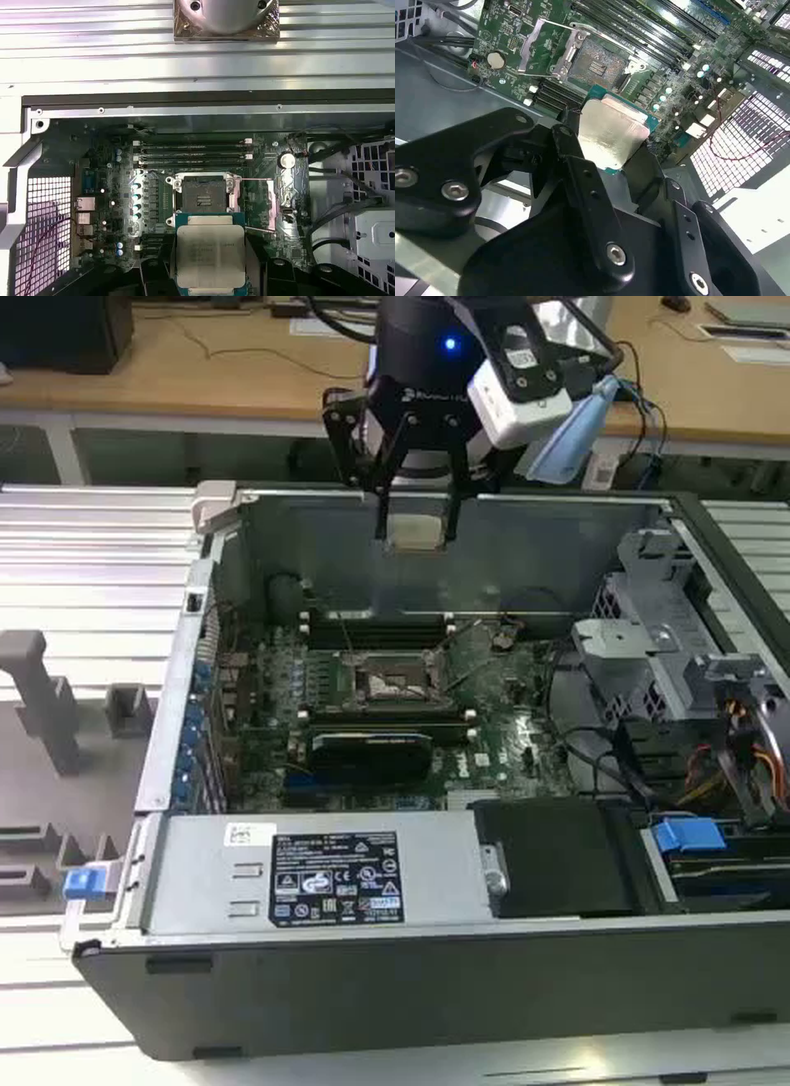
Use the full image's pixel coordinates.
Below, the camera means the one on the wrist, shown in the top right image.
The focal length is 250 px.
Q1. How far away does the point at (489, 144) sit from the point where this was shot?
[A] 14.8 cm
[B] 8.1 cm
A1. [B]

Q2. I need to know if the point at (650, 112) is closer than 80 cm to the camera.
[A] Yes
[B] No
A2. [A]

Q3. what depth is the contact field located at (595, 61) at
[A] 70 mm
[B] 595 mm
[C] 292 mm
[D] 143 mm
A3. [C]

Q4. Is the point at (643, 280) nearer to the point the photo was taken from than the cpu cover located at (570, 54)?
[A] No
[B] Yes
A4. [B]

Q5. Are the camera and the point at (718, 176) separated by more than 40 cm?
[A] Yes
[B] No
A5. [B]

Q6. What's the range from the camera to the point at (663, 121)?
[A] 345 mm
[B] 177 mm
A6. [A]

